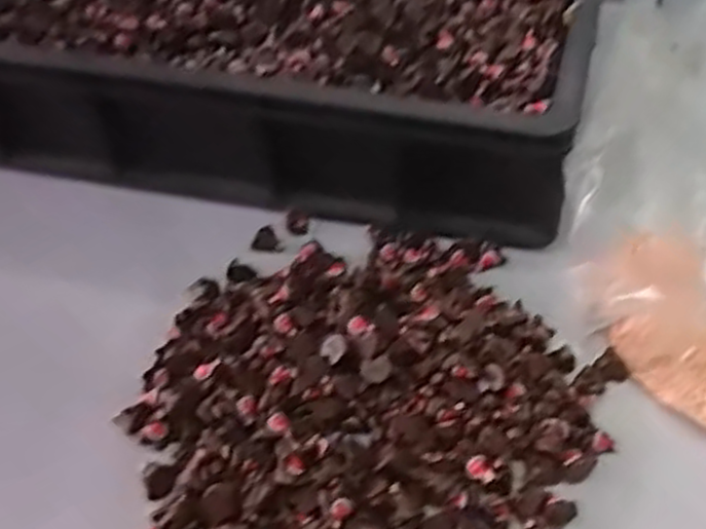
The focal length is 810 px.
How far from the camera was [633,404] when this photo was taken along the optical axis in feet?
1.67

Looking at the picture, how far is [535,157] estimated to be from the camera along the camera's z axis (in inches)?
21.57

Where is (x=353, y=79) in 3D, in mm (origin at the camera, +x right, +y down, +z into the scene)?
(2, -151, 657)

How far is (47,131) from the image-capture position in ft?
2.20

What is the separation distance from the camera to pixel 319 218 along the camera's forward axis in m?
0.67

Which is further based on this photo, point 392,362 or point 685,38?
point 685,38

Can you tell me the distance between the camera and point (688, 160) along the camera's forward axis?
58.9cm

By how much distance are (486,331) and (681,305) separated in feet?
0.42

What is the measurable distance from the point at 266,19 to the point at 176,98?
0.565 feet

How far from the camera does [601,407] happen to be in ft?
1.67

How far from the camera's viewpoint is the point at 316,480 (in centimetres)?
47.9

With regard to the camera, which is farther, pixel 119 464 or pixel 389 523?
pixel 119 464

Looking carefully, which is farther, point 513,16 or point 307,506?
point 513,16

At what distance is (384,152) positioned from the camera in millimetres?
577

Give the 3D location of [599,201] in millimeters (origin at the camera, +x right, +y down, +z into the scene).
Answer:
(161, -41, 505)

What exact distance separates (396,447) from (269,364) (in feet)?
0.34

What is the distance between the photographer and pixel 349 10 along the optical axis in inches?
27.60

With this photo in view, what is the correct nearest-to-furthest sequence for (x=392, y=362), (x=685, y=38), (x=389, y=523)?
1. (x=389, y=523)
2. (x=392, y=362)
3. (x=685, y=38)

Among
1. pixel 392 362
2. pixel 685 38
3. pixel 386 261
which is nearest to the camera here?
pixel 392 362

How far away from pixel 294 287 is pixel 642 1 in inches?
14.94

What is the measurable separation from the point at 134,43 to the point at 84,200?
14.4cm

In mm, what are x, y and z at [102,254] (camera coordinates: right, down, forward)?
(-216, -11, 757)

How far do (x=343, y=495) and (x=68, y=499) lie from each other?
338 mm
